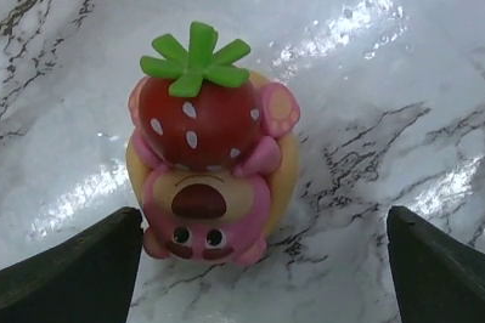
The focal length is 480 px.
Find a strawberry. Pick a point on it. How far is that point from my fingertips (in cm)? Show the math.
Where the fingertips would meet: pixel (263, 221), depth ≈ 14.9 cm
Strawberry: pixel (199, 103), depth ≈ 10.9 cm
Ahead = object depth - fingertip depth = 10.9 - 14.9 = -4.0 cm
Right of the fingertips ≈ -1.3 cm
Down from the fingertips ≈ -3.2 cm
Straight-line distance = √(ahead² + right² + down²) = √((-4.0)² + (-1.3)² + (-3.2)²) = 5.3 cm
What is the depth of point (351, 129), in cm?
16.4
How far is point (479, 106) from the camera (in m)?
0.16
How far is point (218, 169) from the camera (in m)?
0.12
